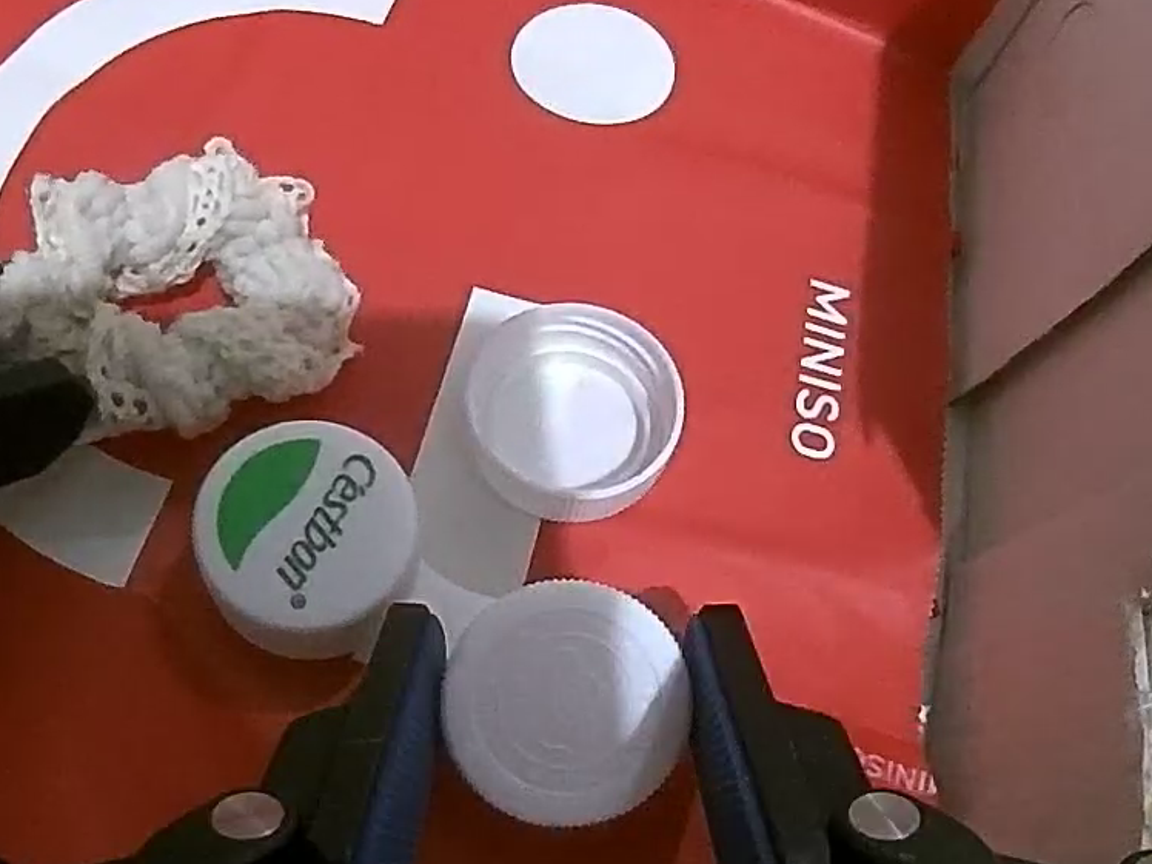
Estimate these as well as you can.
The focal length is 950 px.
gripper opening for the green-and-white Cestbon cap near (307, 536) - 2.9 centimetres.
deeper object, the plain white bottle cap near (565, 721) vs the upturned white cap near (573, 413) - The upturned white cap.
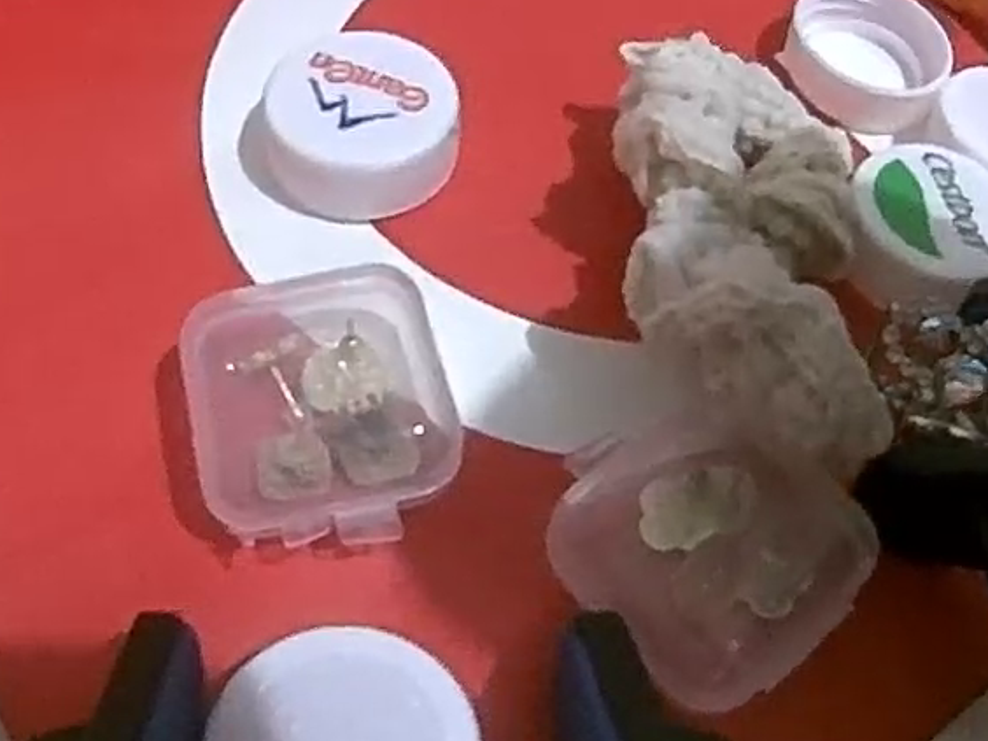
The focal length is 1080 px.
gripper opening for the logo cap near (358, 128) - 3.3 centimetres.
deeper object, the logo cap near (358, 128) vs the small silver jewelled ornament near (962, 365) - The logo cap.
